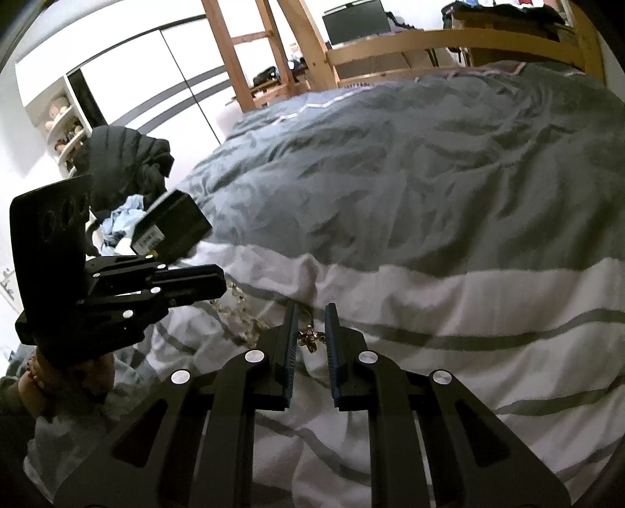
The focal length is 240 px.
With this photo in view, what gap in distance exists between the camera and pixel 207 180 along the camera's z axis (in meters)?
0.497

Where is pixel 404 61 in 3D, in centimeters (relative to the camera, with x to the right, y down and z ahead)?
(75.9, -157.8, 142.8)

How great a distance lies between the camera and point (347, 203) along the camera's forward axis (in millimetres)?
259

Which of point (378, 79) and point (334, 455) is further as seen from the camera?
point (378, 79)

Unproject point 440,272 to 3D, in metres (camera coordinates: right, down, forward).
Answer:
(0.093, 0.015, 0.157)

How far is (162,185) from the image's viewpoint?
3.818 feet

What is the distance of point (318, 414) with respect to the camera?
5.48 inches

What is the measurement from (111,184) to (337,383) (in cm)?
166.9

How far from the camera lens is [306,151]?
37.9 cm

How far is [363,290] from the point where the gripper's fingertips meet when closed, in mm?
67

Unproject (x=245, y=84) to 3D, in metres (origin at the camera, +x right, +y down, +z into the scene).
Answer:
(-0.236, -0.596, 0.681)

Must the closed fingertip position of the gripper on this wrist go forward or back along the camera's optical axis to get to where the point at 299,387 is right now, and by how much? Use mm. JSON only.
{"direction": "forward", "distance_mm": 30}

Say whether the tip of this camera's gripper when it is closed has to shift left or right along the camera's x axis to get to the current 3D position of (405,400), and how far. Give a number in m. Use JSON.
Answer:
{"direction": "right", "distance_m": 0.026}

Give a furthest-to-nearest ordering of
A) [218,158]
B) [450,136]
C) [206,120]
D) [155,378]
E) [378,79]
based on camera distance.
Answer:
[206,120], [378,79], [218,158], [450,136], [155,378]

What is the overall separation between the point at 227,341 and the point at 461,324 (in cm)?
18.8

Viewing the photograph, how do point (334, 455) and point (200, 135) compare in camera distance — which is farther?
point (200, 135)

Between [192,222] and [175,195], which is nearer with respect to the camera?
[192,222]

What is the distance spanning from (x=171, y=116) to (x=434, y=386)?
254.0 centimetres

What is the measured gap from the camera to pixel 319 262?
0.723ft

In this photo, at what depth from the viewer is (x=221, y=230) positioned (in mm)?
316

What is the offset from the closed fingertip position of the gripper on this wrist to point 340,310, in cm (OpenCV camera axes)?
(2.1, 0.9, 5.4)

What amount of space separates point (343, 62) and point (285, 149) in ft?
2.184

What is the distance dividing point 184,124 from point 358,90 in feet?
6.878

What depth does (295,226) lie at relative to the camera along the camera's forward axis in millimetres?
262

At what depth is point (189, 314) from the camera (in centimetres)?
22.5

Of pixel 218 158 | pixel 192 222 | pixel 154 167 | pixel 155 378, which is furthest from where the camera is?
pixel 154 167

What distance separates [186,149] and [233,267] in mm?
2268
